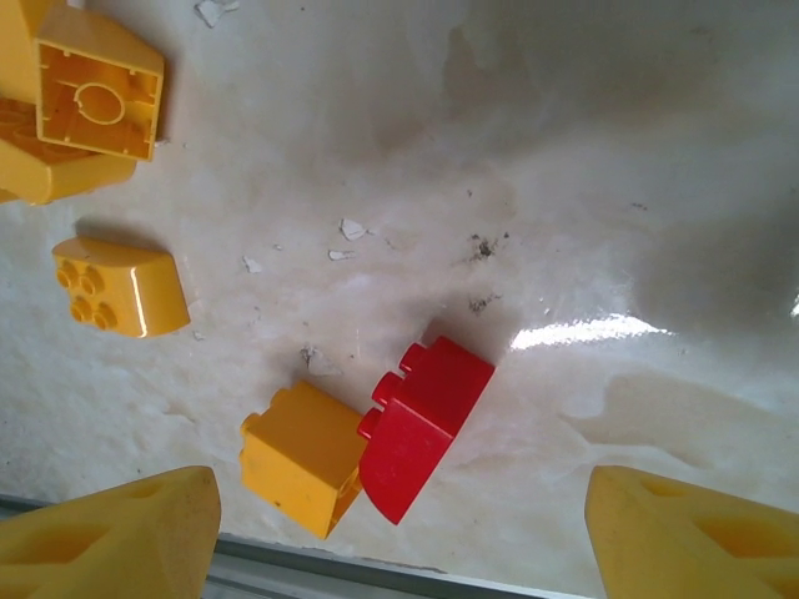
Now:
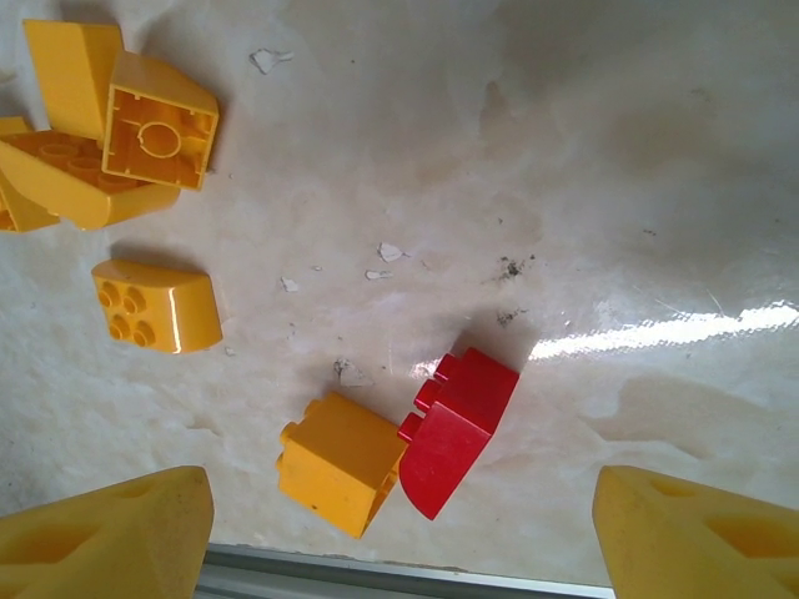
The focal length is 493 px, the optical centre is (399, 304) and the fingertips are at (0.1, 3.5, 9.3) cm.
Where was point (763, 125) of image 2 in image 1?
[777, 70]
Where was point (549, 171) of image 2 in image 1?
[524, 134]
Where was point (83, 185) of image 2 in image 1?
[23, 154]
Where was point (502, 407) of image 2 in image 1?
[470, 405]
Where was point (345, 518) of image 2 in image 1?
[309, 517]
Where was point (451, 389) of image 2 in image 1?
[411, 384]
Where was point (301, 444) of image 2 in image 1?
[260, 439]
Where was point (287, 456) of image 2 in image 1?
[248, 450]
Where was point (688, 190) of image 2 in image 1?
[685, 154]
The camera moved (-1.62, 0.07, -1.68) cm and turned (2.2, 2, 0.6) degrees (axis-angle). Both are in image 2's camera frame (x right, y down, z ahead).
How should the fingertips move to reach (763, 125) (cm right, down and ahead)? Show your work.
Same point in image 1: (777, 70)
Lens distortion: small
With the camera's turn undone = (777, 70) rotated by (-2.2, -2, -0.6) degrees = (742, 95)
Shift in y = 95 - 125 = -30 px
Pixels from centre = 95 - 304 = -209 px
Depth = (focal length · move down - pixels from centre · move ahead) / shift = (493 · 0.07 - (-209) · (-1.68)) / (-30) = (34.51 - 351.12) / (-30) = -316.61 / (-30) = 10.6 cm
Right of the camera ≈ 8.0 cm
Down from the camera ≈ -3.9 cm
Offset = (right, down, depth) - fingertips = (8.0, -3.9, 10.6) - (0.1, 3.5, 9.3) = (7.9, -7.4, 1.3) cm
Between the fingers? no
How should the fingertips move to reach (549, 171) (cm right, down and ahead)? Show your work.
Same point in image 1: (524, 134)
Lens distortion: small
With the camera's turn undone = (524, 134) rotated by (-2.2, -2, -0.6) degrees = (503, 155)
Shift in x = 503 - 549 = -46 px
Pixels from centre = 503 - 399 = 104 px
Depth = (focal length · move right - pixels from centre · move ahead) / shift = (493 · (-1.62) - 104 · (-1.68)) / (-46) = (-798.66 - (-174.72)) / (-46) = -623.94 / (-46) = 13.6 cm
Right of the camera = (x - centre x) · depth / focal length = (549 - 399) · 13.6 / 493 = 4.1 cm
Down from the camera = (y - centre y) · depth / focal length = (171 - 304) · 13.6 / 493 = -3.7 cm
Offset = (right, down, depth) - fingertips = (4.1, -3.7, 13.6) - (0.1, 3.5, 9.3) = (4.0, -7.2, 4.3) cm
Between the fingers? no
